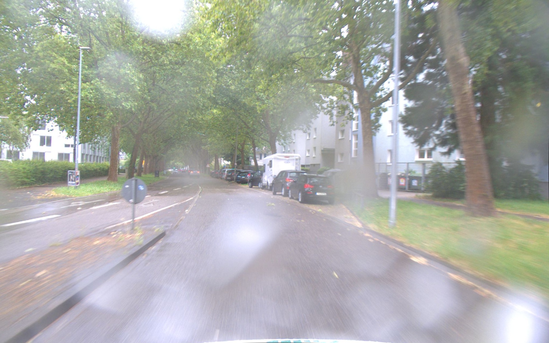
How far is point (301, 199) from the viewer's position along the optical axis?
2363 centimetres

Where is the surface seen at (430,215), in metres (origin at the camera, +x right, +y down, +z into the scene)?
(4.53, 1.34, 13.85)

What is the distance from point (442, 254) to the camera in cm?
794

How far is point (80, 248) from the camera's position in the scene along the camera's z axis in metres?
7.87

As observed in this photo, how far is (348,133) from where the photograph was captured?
54.4m

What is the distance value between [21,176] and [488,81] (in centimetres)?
2865

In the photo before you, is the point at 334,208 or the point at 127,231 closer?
the point at 127,231

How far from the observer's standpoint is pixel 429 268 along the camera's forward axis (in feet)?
23.9

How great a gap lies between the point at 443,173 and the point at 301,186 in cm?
814

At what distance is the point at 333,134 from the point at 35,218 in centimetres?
5619

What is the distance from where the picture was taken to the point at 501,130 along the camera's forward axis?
21964 mm

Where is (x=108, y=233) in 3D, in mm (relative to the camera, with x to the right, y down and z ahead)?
(-3678, 1329, 9943)

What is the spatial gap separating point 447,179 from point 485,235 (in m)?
15.1

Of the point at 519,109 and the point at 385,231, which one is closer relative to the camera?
the point at 385,231

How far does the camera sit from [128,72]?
108 ft

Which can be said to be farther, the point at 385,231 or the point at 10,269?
the point at 385,231

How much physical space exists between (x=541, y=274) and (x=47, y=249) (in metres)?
7.37

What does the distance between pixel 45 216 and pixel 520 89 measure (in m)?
20.3

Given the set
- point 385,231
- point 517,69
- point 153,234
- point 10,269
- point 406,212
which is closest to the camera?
point 10,269

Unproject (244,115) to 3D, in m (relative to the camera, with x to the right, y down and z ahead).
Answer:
(-3.96, -5.86, 52.89)

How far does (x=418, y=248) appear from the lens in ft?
28.9

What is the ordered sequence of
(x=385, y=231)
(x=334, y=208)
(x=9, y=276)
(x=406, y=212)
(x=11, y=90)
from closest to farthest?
(x=9, y=276) < (x=385, y=231) < (x=406, y=212) < (x=334, y=208) < (x=11, y=90)

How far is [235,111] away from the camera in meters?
52.5
